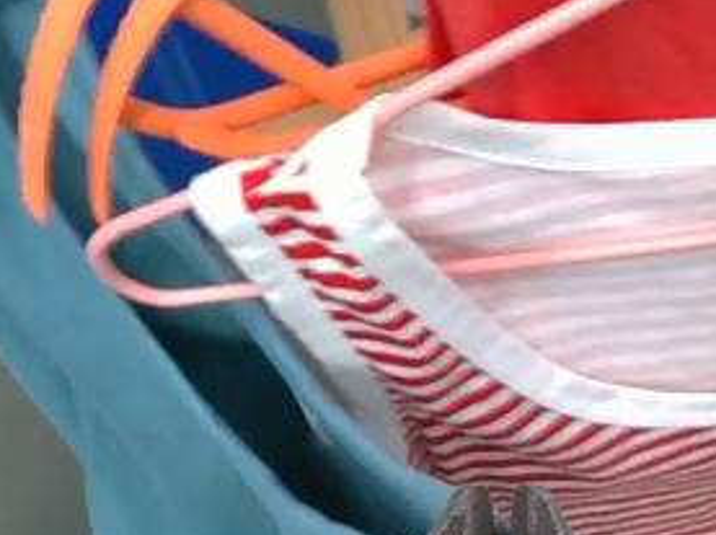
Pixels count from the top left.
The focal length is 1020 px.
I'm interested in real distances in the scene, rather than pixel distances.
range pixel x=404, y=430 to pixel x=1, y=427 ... 18 inches.
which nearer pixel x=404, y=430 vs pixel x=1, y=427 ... Pixel x=404, y=430.
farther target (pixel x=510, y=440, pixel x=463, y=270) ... Pixel x=510, y=440.
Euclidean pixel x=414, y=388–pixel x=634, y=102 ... 4 inches.
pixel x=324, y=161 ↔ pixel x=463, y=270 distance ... 2 inches.
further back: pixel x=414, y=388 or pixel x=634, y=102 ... Pixel x=414, y=388.
